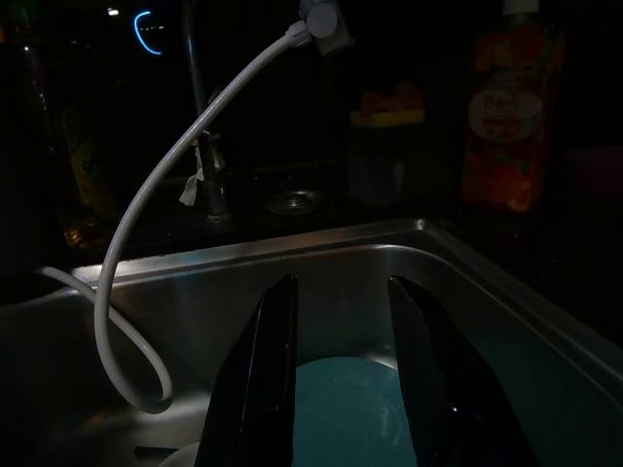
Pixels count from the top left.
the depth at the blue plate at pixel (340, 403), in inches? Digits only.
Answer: 18.4
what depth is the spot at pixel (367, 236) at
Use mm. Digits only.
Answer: 490
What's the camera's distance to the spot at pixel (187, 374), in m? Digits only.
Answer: 0.479
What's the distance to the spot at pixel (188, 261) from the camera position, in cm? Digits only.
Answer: 45.4
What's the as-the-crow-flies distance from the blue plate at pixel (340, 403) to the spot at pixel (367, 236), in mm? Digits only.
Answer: 200
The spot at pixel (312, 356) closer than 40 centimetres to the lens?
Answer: No
